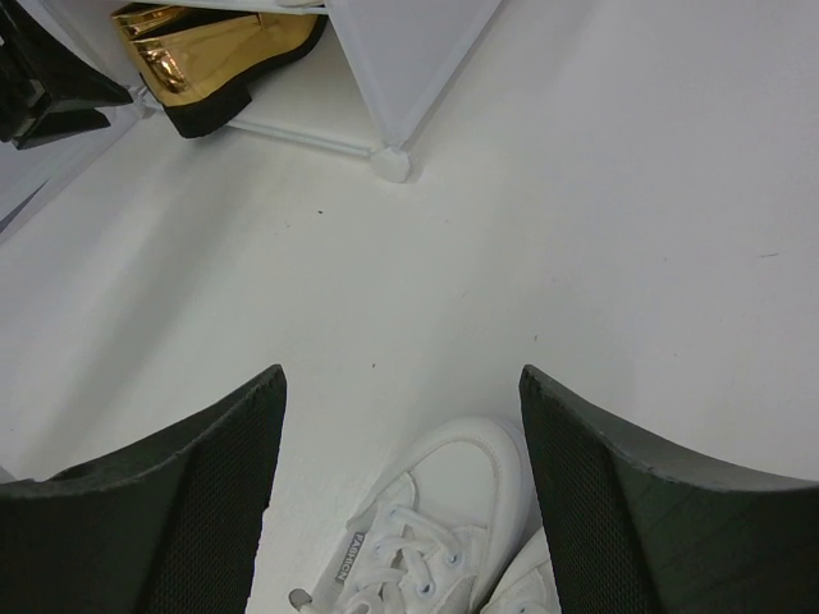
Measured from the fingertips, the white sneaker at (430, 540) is 140 millimeters away.
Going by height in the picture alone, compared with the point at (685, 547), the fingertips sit higher.
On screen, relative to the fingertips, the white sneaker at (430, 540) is lower.
